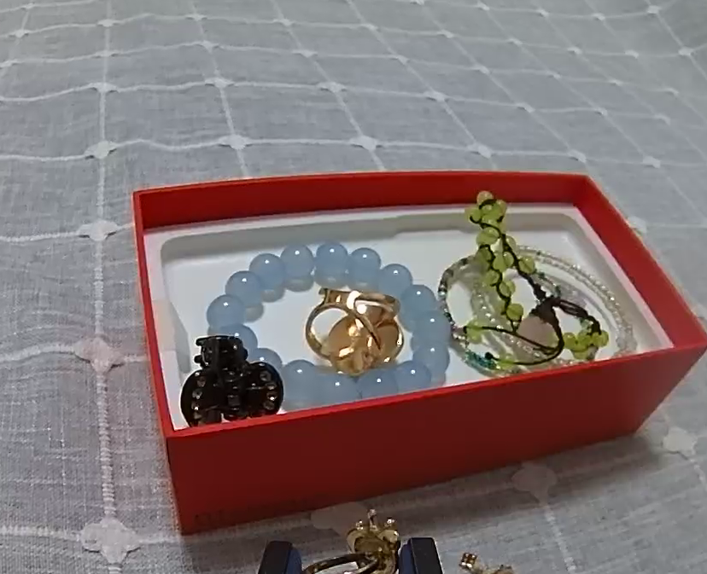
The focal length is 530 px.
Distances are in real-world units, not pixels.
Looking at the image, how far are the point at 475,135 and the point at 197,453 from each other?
30.3 centimetres

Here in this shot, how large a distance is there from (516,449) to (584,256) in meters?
0.09

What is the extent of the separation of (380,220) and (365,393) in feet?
0.25

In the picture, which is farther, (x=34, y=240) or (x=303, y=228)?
(x=34, y=240)

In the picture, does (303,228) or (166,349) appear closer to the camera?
(166,349)

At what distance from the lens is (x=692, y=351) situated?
192 mm

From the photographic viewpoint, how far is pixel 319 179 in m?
0.21

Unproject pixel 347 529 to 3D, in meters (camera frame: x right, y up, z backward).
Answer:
(-0.002, -0.075, -0.184)

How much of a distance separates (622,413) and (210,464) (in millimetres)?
148

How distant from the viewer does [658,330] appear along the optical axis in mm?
213

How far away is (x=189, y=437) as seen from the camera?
13.7 centimetres

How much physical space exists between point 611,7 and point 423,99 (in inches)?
15.37

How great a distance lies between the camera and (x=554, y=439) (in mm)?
208

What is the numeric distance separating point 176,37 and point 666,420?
410 mm

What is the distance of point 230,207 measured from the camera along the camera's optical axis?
208 mm

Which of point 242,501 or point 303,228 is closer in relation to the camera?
point 242,501

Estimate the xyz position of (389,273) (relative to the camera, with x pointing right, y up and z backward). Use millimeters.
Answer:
(12, 5, -207)

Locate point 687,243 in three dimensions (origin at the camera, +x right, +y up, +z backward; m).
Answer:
(0.204, 0.033, -0.346)

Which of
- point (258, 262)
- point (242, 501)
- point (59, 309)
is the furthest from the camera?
point (59, 309)

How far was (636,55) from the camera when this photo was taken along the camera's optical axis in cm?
58.6

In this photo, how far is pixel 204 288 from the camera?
0.19 metres

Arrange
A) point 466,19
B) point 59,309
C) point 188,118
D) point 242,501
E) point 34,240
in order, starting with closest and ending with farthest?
1. point 242,501
2. point 59,309
3. point 34,240
4. point 188,118
5. point 466,19

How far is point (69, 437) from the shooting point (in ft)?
0.61
